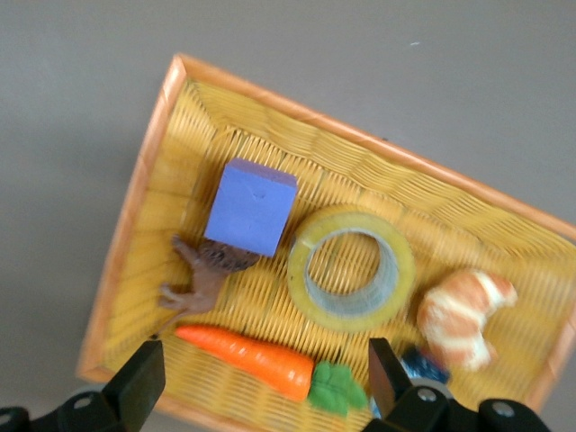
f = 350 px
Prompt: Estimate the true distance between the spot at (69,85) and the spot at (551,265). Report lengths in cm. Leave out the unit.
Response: 47.2

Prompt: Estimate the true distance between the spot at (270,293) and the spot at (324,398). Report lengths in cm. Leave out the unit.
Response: 11.1

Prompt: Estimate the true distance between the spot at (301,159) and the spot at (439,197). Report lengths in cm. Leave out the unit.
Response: 12.8

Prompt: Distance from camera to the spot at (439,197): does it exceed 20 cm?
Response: Yes.

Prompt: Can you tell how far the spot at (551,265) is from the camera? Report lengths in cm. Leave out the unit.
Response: 31.2

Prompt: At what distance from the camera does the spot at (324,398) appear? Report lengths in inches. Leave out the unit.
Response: 13.0

